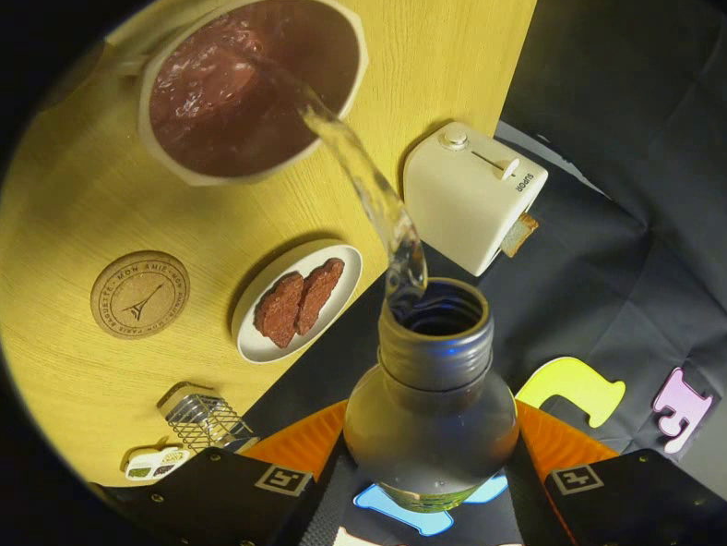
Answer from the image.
Find the depth of the white toaster at (x=473, y=192).
Options: 15.6 centimetres | 32.4 centimetres | 7.5 centimetres | 67.3 centimetres
Answer: 32.4 centimetres
Between the bottle at (x=432, y=400) and the spot at (x=629, y=94), which is at greater depth?
Options: the bottle at (x=432, y=400) | the spot at (x=629, y=94)
Answer: the spot at (x=629, y=94)
In terms of distance from the camera, does the spot at (x=441, y=290) exceed the small white plate at (x=252, y=340)?
Options: Yes | No
Answer: No
